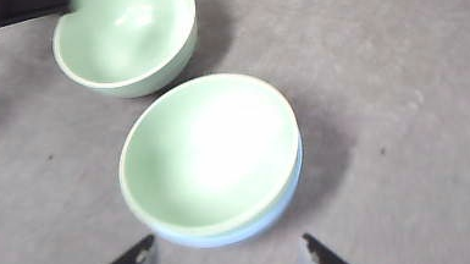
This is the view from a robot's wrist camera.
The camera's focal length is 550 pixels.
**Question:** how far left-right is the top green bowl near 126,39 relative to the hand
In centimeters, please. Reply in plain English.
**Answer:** The left/right displacement of the top green bowl near 126,39 relative to the tool tip is 10.1 centimeters left.

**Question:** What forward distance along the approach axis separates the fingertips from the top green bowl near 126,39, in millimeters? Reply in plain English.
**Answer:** Along the tool axis, the top green bowl near 126,39 sits beyond the tool tip by 432 millimeters.

